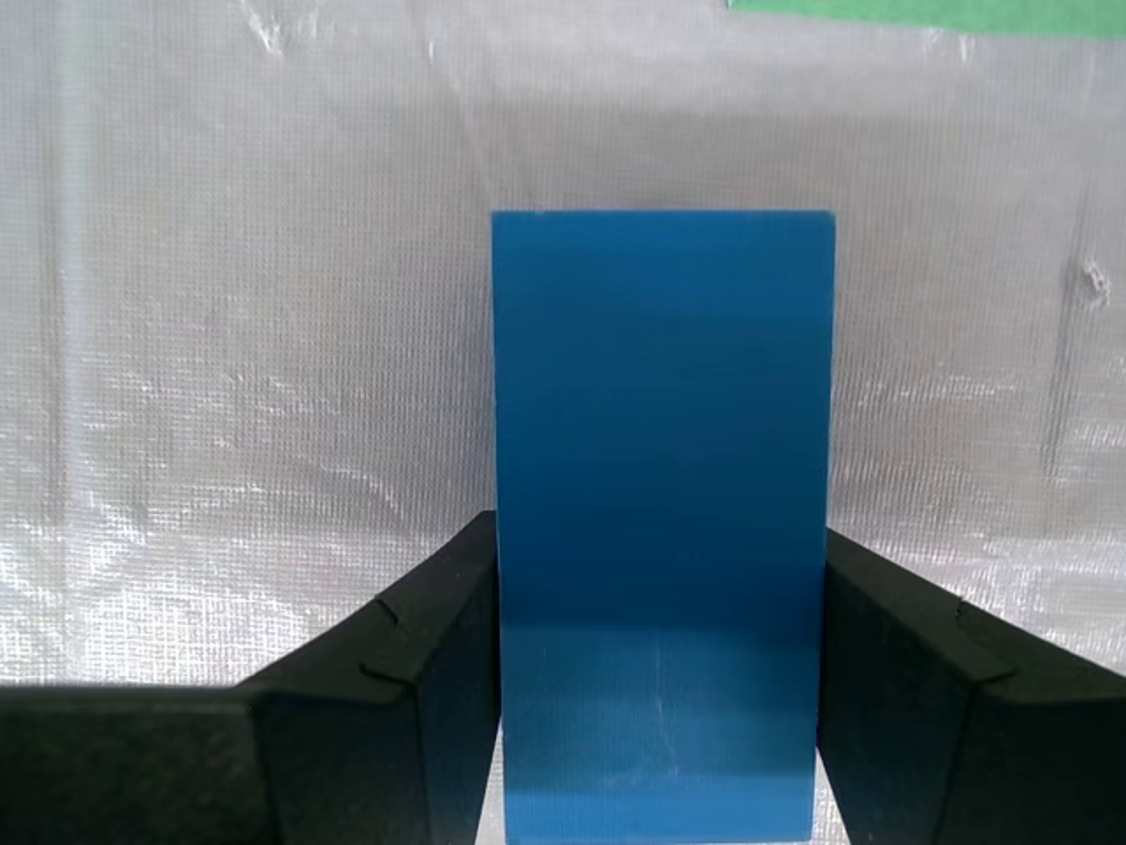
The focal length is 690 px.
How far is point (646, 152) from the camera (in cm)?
11.6
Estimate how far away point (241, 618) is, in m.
0.12
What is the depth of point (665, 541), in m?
0.09
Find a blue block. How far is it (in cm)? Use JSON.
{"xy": [665, 335], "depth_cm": 8.2}
